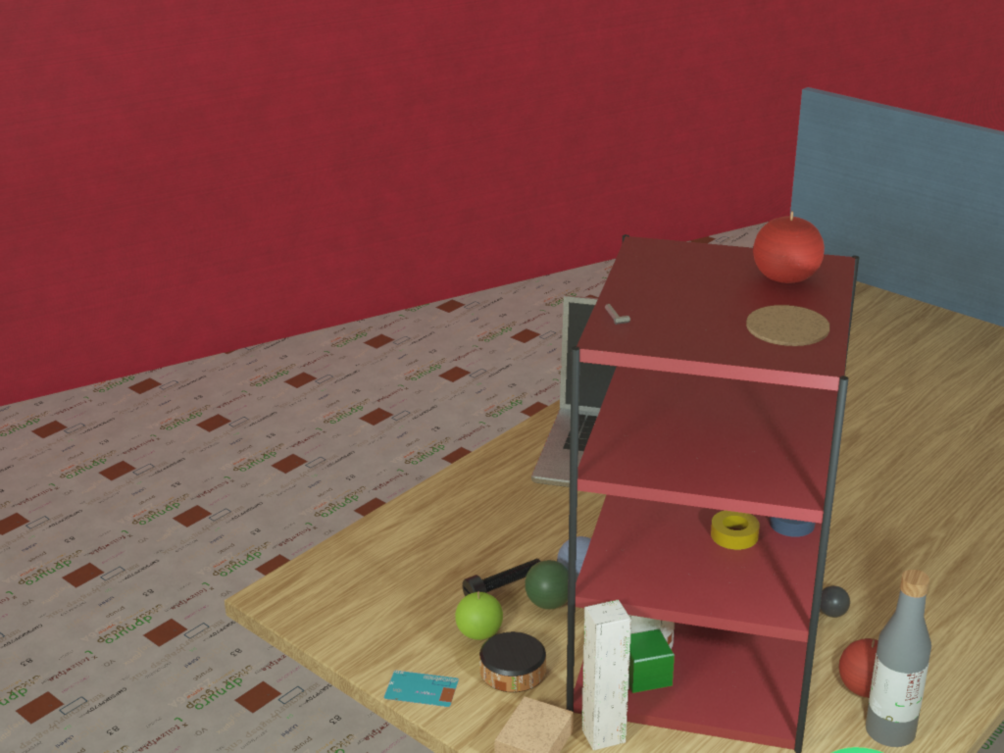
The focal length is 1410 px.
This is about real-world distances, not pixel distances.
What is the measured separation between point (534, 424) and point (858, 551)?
1.918 feet

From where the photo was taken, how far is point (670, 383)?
1768mm

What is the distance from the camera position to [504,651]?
70.90 inches

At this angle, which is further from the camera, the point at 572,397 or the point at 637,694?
the point at 637,694

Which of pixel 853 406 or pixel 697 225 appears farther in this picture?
pixel 697 225

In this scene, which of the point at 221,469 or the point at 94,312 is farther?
the point at 94,312

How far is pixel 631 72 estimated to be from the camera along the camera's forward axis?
14.614ft

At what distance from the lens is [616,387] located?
1761 millimetres

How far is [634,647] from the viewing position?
5.757 ft

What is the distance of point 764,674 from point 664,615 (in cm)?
22.5

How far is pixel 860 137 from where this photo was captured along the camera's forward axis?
2.694 metres

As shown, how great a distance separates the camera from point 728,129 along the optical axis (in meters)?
4.742

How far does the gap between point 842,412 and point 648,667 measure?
46.4cm

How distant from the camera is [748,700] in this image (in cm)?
174.5

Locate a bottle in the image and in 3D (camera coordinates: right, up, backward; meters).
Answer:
(901, 667), at (0.462, -0.336, -1.635)

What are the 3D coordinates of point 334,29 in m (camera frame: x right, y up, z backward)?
(-0.464, 0.962, -3.922)

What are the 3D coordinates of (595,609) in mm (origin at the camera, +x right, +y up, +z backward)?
(108, -268, -1628)

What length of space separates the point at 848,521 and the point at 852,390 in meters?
0.398
